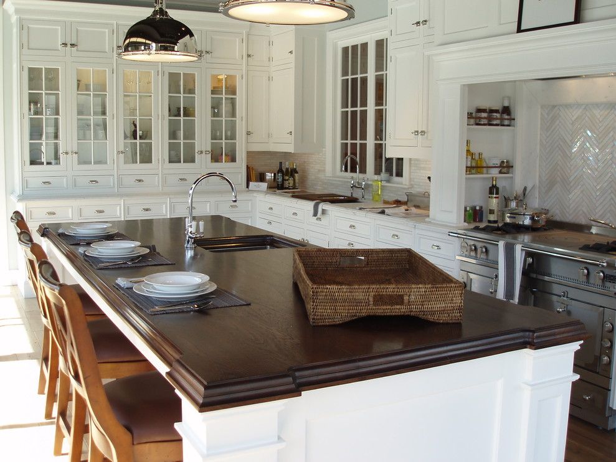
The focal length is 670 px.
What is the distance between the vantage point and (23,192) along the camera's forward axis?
257 inches

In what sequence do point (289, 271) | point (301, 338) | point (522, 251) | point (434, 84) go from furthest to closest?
point (434, 84) > point (522, 251) > point (289, 271) > point (301, 338)

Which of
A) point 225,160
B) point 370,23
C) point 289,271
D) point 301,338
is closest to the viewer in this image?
point 301,338

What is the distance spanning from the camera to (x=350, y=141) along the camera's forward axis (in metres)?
6.78

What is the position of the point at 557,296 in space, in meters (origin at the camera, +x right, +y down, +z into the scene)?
(1.38, 0.36, 3.72)

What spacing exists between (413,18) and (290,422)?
4.21 meters

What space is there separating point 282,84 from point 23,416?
4533 mm

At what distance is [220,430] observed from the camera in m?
1.51

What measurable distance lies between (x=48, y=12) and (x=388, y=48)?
3.30 meters

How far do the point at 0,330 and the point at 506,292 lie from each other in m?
3.98

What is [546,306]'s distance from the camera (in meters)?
3.79

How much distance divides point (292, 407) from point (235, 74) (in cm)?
611

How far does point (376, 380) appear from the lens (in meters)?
1.77

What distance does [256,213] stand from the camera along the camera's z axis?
7375mm

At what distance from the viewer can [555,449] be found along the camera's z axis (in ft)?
6.86

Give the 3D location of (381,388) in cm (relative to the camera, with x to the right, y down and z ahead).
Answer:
(20, 42, 179)

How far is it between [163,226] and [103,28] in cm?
315

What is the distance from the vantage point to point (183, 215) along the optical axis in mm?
6958

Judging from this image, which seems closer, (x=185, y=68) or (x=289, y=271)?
(x=289, y=271)

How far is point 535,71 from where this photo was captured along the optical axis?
12.9 feet

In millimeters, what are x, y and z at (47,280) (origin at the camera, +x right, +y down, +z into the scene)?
(-842, 160, 2174)

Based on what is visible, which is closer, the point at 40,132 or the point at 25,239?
the point at 25,239

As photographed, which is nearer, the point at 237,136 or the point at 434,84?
the point at 434,84
